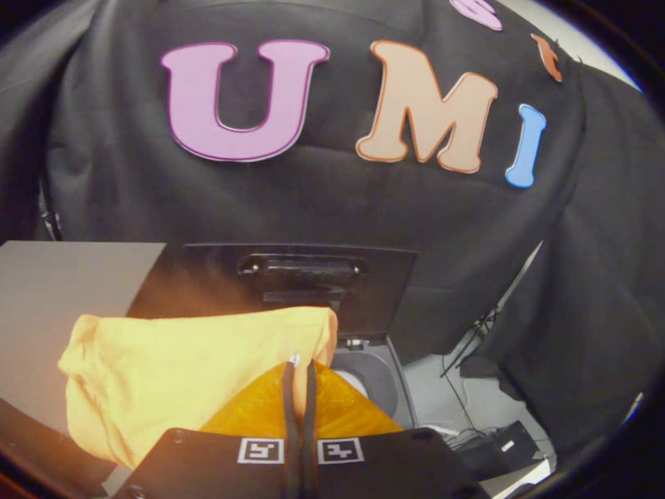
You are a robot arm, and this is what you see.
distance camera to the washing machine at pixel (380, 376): 45cm
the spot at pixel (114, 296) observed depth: 23cm
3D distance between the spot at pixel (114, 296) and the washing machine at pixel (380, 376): 46cm
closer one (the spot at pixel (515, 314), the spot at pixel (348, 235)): the spot at pixel (348, 235)
